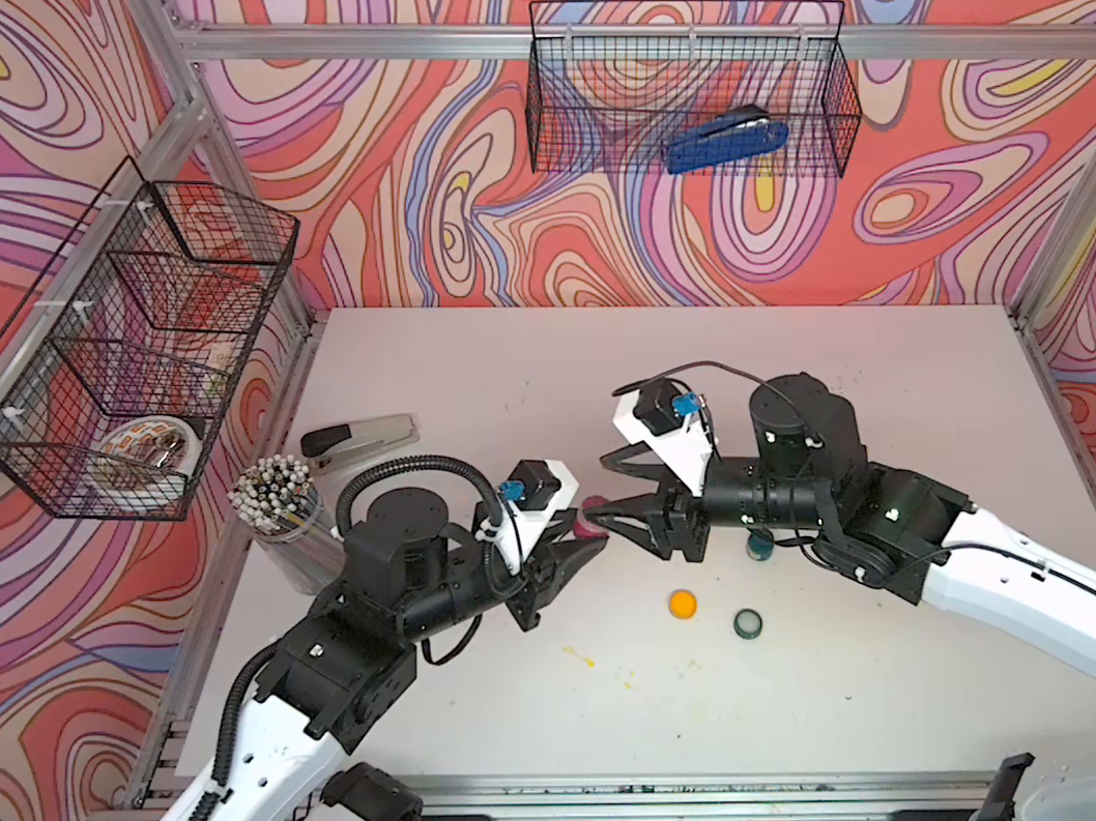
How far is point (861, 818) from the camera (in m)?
0.78
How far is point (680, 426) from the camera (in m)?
0.56
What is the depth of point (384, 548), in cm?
51.4
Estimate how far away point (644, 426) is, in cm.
56.5
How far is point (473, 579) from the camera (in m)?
0.60
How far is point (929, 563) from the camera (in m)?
0.50
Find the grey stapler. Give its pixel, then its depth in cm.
(378, 431), 105.8 cm
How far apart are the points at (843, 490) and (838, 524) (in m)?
0.02
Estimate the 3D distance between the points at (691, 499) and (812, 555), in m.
0.10
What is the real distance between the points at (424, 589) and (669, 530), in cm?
18.7
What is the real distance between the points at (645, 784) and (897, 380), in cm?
66.8
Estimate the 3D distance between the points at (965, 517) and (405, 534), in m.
0.38
